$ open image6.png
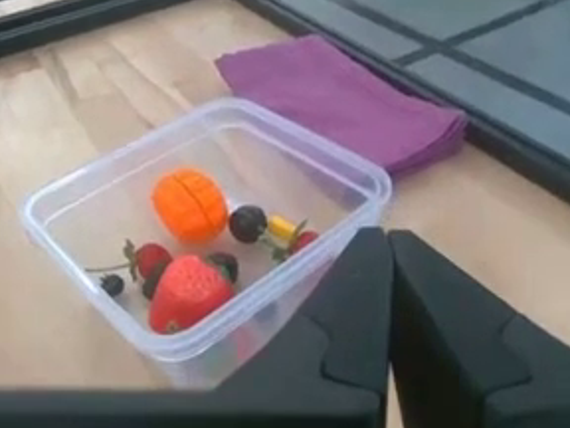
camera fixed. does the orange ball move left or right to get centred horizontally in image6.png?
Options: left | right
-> right
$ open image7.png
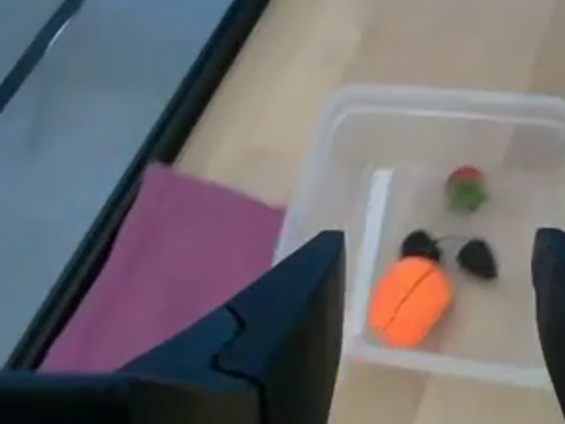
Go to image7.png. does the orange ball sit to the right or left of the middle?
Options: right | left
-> right
